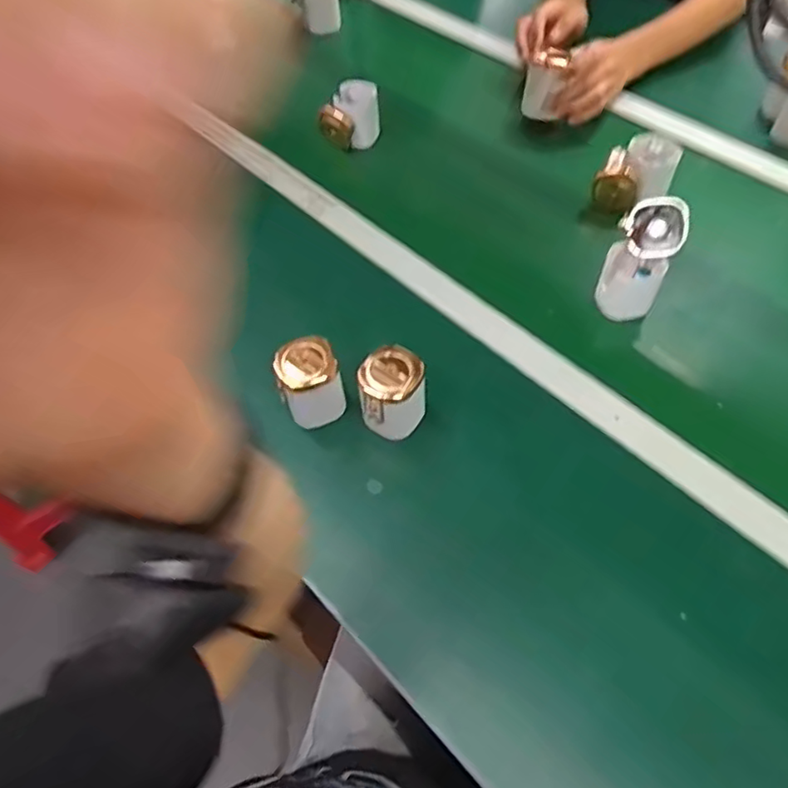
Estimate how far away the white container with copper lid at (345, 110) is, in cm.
82.0
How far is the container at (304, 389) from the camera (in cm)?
57.2
